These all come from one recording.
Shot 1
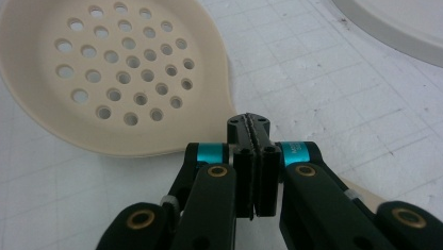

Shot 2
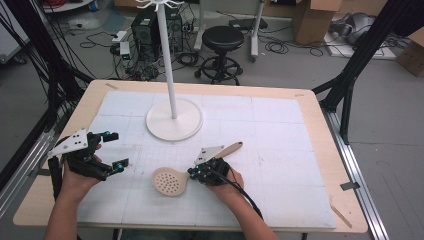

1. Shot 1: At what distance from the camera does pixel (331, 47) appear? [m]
approx. 0.159 m
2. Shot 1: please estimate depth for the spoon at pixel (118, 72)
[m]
approx. 0.110 m
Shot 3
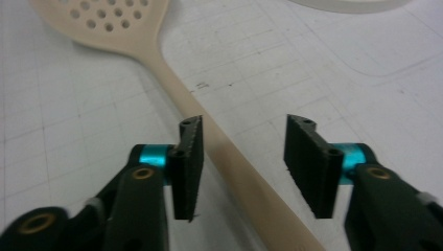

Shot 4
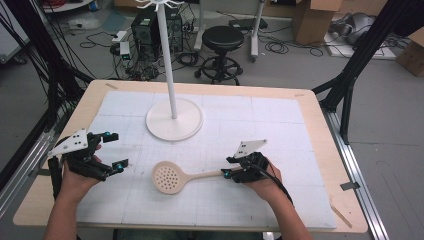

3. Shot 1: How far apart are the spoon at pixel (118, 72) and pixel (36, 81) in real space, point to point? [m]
approx. 0.034 m
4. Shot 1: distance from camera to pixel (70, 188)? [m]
approx. 0.115 m
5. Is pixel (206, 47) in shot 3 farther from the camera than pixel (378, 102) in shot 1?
yes
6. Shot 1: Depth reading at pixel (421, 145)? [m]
approx. 0.121 m
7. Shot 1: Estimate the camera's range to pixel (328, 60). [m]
approx. 0.153 m
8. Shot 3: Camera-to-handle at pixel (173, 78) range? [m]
approx. 0.170 m
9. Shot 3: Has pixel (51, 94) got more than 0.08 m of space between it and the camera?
yes
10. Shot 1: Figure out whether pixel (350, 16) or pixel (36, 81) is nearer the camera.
pixel (36, 81)
